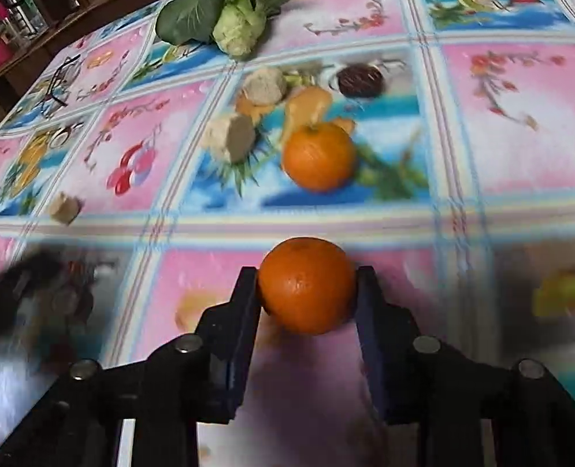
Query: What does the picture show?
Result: A black gripper is around an orange, round fruit-like object above a colorful, shiny patterned surface with several other small items on it.
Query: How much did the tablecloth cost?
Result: Can't tell from the photo.
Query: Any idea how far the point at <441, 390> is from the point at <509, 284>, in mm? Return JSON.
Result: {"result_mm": 70}
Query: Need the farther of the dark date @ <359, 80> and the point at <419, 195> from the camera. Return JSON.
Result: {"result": "dark date @ <359, 80>"}
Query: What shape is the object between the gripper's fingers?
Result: It is round, like a ball.
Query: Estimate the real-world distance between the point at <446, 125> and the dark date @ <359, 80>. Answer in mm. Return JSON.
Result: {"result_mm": 54}
